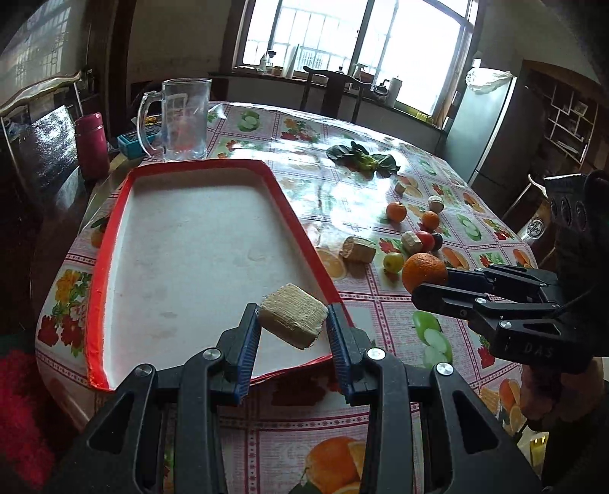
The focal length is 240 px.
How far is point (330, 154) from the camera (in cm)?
48.2
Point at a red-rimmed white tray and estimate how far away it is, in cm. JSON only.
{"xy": [103, 274], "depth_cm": 16.2}
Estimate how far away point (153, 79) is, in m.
1.159
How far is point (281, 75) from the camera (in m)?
1.337
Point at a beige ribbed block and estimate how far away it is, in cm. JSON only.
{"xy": [293, 321], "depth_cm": 10.4}
